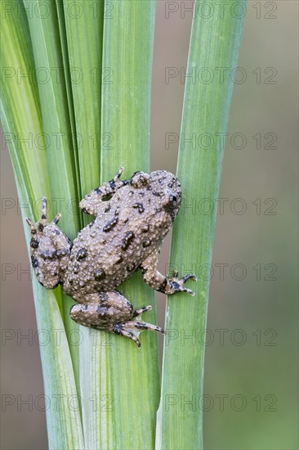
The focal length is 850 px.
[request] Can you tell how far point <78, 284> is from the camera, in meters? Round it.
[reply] 0.21 m.
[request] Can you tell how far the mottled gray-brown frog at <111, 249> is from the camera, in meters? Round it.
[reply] 0.22 m.
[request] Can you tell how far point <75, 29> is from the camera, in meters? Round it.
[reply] 0.19 m.
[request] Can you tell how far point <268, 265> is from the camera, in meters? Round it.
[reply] 0.29 m.
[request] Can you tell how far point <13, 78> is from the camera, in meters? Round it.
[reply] 0.19 m.
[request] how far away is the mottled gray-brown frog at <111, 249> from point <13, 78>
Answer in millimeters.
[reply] 55 mm.
